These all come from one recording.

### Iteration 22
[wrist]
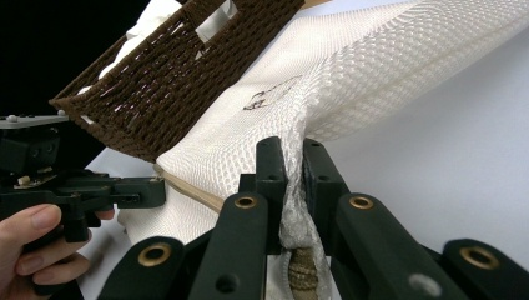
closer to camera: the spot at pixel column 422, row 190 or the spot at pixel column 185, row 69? spot at pixel column 422, row 190
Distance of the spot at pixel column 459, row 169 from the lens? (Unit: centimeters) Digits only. 16.2
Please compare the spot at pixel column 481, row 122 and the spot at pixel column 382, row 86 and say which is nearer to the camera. spot at pixel column 382, row 86
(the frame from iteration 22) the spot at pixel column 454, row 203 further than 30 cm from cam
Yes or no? no
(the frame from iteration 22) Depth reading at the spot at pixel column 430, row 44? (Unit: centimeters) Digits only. 14.7

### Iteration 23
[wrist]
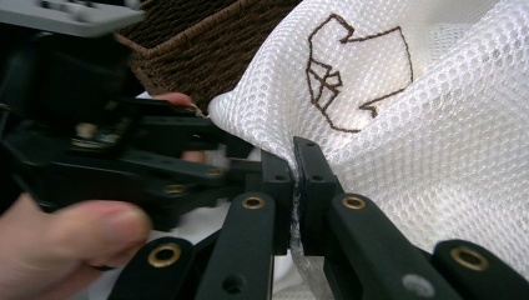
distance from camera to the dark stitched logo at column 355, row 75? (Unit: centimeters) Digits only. 14.9
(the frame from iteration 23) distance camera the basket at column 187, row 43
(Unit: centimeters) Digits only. 22.5

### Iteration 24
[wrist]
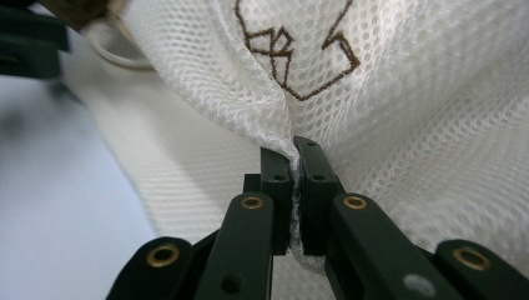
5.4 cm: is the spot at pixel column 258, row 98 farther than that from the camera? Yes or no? yes
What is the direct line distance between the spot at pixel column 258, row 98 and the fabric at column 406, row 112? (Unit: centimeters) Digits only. 6.3
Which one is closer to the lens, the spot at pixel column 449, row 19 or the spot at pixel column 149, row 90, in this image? spot at pixel column 449, row 19

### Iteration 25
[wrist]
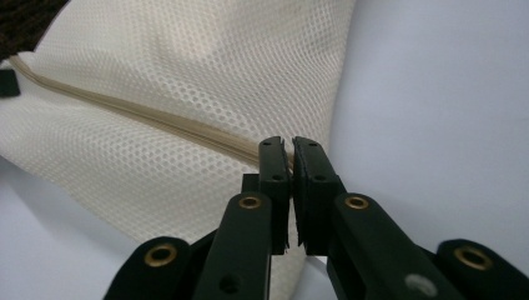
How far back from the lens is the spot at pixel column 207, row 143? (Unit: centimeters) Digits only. 13.7
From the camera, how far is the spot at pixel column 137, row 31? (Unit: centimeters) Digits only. 16.8
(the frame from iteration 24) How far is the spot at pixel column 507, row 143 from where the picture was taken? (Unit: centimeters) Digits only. 12.6
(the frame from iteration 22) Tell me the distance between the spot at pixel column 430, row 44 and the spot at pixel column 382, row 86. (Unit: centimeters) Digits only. 3.5
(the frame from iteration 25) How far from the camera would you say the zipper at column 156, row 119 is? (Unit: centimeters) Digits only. 15.6
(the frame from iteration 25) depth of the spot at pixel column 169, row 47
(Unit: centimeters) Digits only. 16.2
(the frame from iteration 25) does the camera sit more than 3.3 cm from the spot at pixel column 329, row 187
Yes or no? yes
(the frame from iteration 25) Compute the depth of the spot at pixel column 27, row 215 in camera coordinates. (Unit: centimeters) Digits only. 22.2
